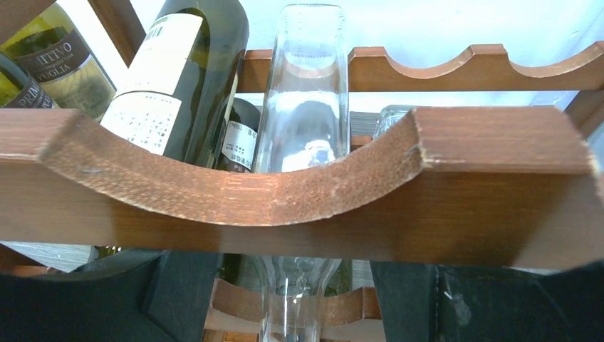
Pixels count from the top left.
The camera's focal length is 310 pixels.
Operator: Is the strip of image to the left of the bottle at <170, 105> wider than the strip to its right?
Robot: No.
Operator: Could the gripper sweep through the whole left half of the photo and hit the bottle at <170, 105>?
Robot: Yes.
